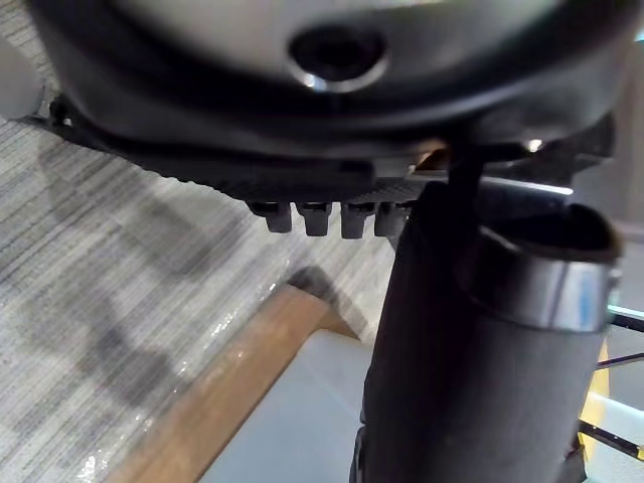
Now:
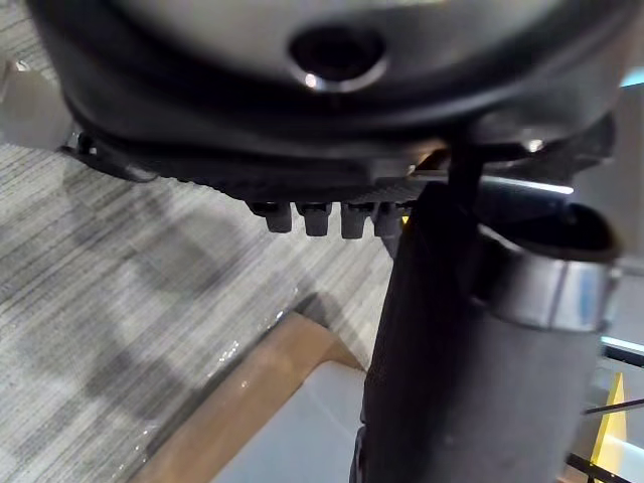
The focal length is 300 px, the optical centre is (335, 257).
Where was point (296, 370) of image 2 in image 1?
[291, 340]
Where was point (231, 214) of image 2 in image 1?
hidden
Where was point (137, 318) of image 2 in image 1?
[128, 293]
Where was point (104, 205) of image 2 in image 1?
[83, 179]
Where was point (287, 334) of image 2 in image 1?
[280, 306]
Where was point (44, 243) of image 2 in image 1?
[25, 219]
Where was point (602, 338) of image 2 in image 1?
moved
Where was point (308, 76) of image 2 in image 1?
moved
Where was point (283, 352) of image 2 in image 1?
[277, 323]
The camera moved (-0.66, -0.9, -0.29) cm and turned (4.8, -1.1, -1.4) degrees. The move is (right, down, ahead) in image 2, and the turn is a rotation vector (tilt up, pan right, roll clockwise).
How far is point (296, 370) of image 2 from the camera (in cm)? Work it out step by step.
Same point in image 1: (291, 340)
Lens distortion: small
With the camera's turn undone = (291, 340) rotated by (-4.8, 1.1, 1.4) degrees = (293, 366)
Shift in y = 366 - 370 = -4 px, too small to triangulate
Estimated depth ≈ 60.0 cm
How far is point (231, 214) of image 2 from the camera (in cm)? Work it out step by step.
Same point in image 1: hidden, so can't triangulate
Estimated depth ≈ 64.7 cm
